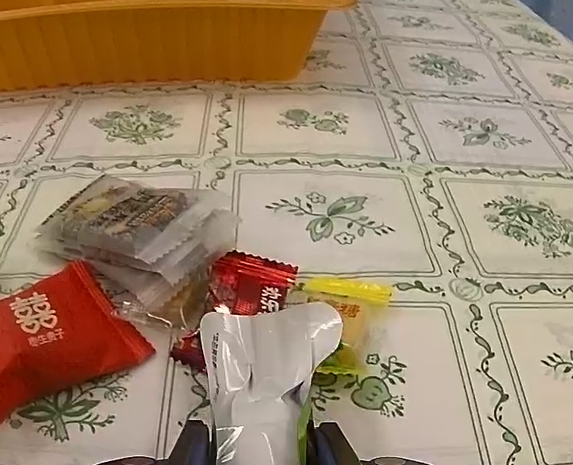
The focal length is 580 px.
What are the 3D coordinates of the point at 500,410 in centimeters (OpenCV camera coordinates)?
(7.2, 5.8, 18.3)

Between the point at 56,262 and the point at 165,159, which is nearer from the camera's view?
the point at 56,262

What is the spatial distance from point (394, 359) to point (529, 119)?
0.224 metres

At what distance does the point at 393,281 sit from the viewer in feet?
0.751

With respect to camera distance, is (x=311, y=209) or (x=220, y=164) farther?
(x=220, y=164)

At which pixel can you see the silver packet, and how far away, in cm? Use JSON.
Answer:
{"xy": [262, 421], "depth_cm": 12.8}

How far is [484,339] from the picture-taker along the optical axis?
8.16 inches

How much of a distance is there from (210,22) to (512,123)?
189mm

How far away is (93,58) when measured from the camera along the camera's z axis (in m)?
0.341

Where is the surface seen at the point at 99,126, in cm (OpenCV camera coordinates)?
(-10.4, -6.1, 31.8)

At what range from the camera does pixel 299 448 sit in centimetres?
12.5

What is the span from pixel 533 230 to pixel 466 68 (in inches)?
7.33

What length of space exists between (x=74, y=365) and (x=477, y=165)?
224 mm

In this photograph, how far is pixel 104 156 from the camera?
295mm

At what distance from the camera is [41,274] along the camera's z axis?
226 millimetres

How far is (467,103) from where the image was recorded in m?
0.361

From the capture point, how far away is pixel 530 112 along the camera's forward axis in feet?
1.172

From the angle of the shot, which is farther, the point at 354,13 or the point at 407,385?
the point at 354,13
